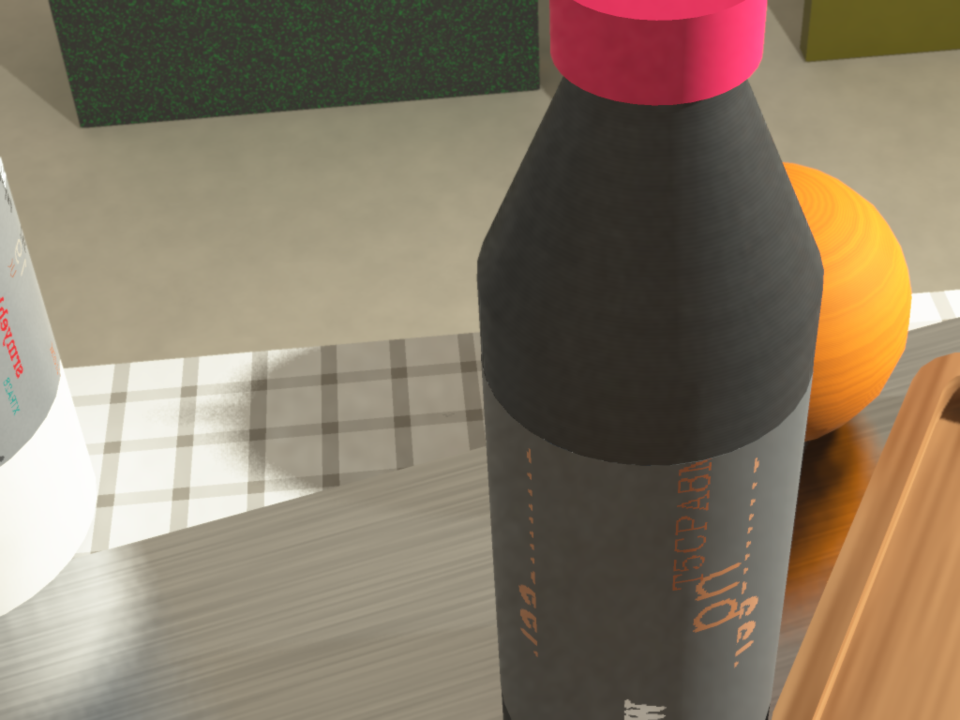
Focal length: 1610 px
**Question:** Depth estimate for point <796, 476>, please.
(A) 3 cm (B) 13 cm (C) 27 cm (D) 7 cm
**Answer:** (C)

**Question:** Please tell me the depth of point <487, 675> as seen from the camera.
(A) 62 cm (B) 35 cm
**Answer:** (B)

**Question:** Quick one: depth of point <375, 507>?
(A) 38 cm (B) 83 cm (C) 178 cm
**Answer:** (A)

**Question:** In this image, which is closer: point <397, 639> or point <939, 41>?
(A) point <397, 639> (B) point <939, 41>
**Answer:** (A)

